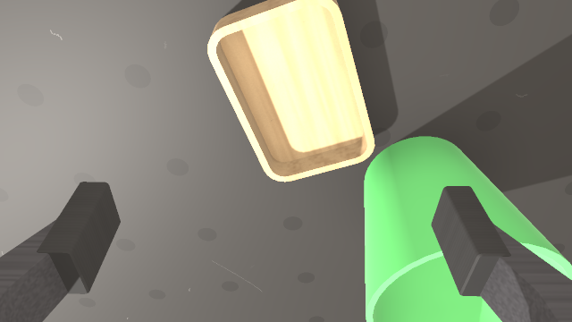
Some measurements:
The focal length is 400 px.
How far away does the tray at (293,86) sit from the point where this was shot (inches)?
8.0

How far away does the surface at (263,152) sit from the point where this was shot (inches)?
8.4

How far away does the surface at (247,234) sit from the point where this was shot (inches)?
10.8

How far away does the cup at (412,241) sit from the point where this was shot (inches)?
6.4

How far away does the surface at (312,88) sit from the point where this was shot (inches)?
8.1

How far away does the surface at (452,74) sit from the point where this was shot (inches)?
8.0

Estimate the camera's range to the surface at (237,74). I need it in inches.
7.9

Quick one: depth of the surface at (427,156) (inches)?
8.1

